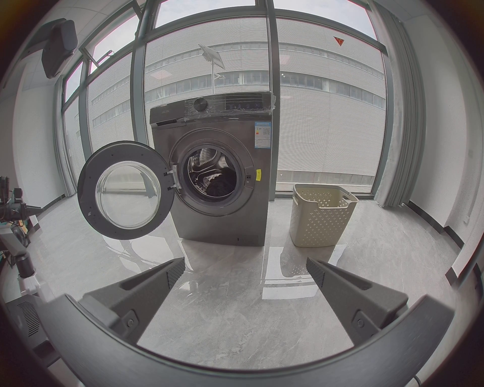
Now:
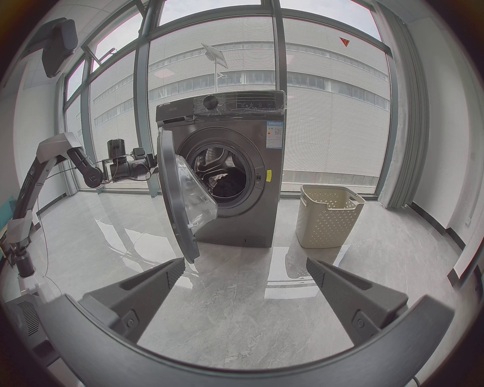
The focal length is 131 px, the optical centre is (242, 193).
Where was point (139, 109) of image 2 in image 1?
[135, 110]
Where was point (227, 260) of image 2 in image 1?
[220, 258]
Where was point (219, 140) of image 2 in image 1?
[210, 141]
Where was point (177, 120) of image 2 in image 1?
[170, 122]
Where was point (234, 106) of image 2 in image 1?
[223, 107]
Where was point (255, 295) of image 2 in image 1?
[246, 292]
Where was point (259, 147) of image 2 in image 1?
[248, 147]
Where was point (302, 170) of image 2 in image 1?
[297, 170]
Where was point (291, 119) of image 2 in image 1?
[287, 119]
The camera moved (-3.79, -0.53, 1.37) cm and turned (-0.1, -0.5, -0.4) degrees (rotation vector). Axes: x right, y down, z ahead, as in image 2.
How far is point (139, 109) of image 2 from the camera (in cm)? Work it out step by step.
In image 1: (135, 110)
Lens distortion: too large to triangulate
Depth by eye: about 101.7 cm
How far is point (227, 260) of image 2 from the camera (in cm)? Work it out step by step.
In image 1: (220, 258)
Lens distortion: too large to triangulate
Depth by eye: about 70.5 cm
